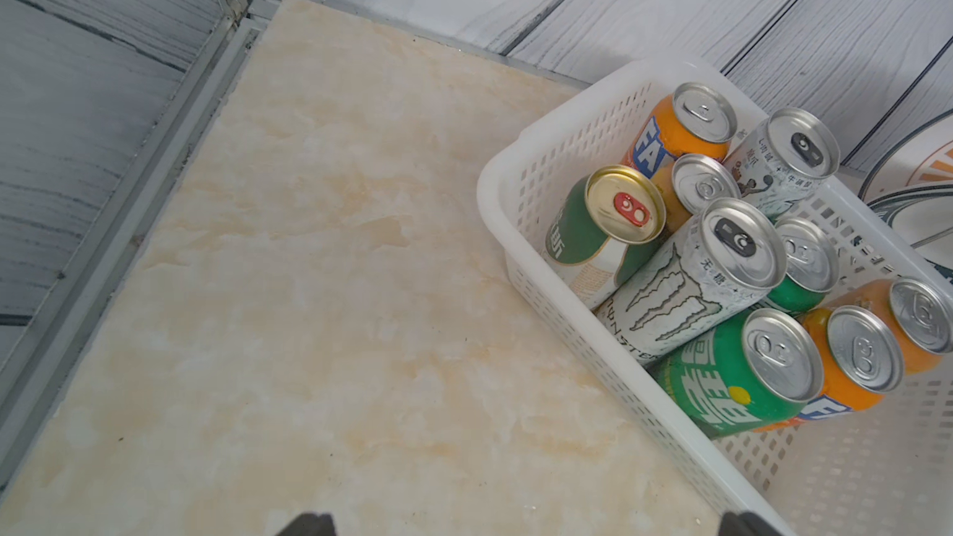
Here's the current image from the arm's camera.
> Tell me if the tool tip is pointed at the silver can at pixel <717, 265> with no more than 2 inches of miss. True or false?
False.
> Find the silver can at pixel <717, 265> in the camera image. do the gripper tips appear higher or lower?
Lower.
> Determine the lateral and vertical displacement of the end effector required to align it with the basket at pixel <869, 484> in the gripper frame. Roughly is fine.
Right by 10 inches, down by 6 inches.
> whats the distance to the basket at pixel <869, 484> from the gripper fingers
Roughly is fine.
12 inches.
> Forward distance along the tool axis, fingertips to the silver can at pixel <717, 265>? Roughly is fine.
5 inches.
